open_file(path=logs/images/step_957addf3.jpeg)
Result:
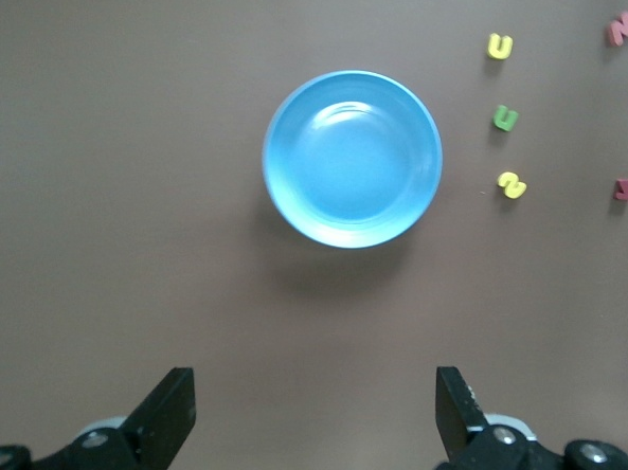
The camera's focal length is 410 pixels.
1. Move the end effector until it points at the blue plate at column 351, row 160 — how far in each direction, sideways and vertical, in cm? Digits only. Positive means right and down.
[+2.0, -10.4]
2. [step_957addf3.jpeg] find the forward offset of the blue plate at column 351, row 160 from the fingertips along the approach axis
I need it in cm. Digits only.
32.2
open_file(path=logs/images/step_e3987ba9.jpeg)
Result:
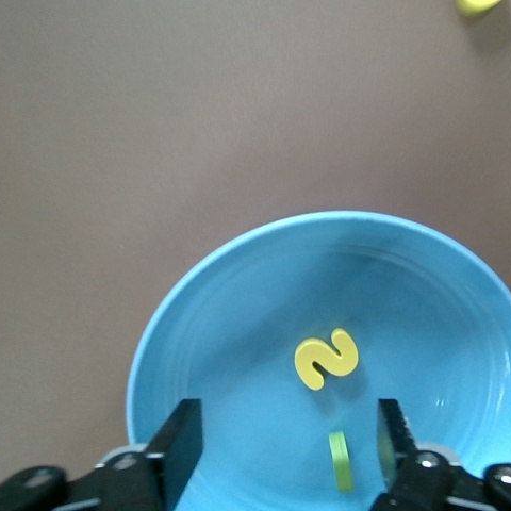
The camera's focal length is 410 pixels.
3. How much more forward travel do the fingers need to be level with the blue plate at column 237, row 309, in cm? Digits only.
3.7
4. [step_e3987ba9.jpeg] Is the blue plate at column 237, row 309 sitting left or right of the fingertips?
left
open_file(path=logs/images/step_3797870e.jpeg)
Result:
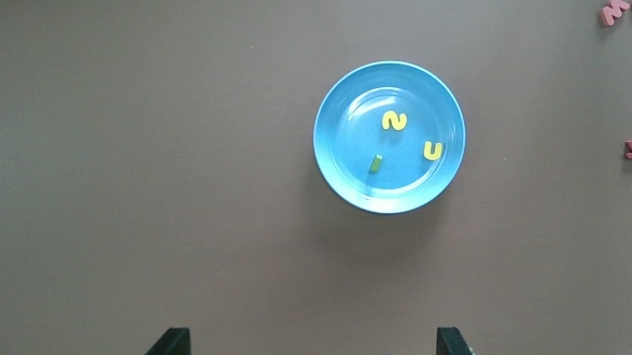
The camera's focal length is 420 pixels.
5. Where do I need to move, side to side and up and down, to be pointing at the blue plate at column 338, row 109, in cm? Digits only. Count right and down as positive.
[+0.6, -12.0]
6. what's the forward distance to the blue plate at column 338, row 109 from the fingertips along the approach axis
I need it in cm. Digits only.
39.4
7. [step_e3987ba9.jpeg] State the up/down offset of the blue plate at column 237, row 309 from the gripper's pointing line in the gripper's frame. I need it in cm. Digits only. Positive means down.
-3.6
